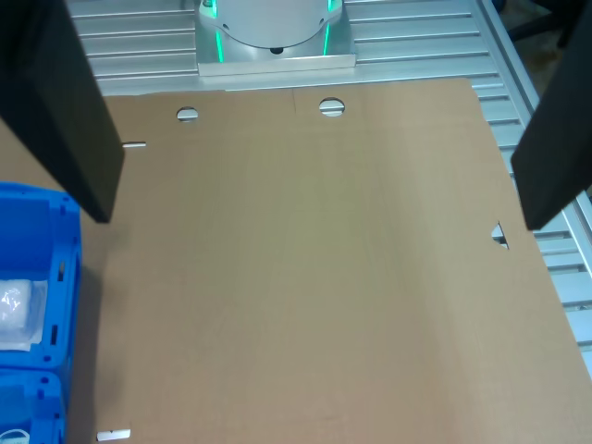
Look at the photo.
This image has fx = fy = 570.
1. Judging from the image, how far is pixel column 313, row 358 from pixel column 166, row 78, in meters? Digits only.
0.40
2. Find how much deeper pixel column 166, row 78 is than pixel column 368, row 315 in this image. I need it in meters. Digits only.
0.17
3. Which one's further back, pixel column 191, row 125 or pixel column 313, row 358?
pixel column 191, row 125
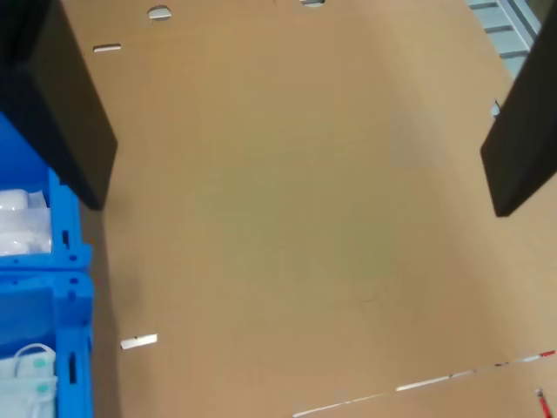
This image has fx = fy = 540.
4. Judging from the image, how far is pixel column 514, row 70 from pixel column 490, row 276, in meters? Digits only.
0.26
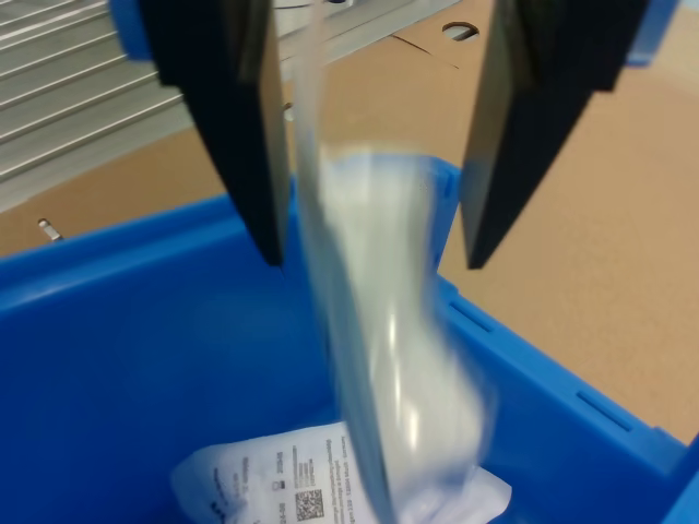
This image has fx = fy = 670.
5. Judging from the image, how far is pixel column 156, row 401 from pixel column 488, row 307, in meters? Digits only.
0.19
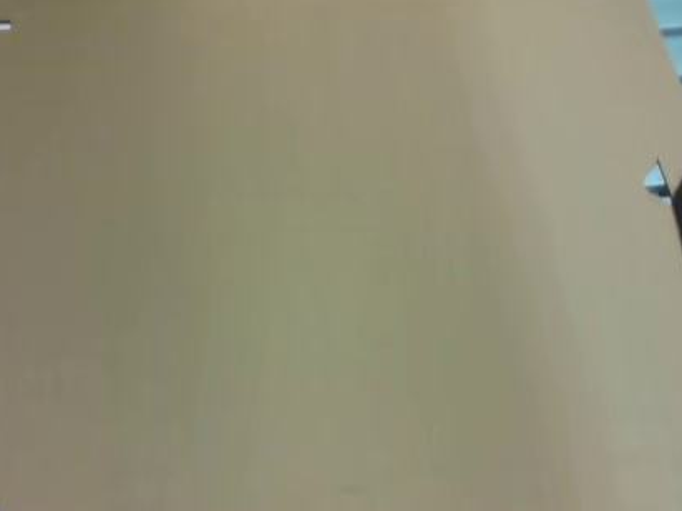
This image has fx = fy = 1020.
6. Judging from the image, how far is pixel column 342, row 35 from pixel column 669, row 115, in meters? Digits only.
0.20
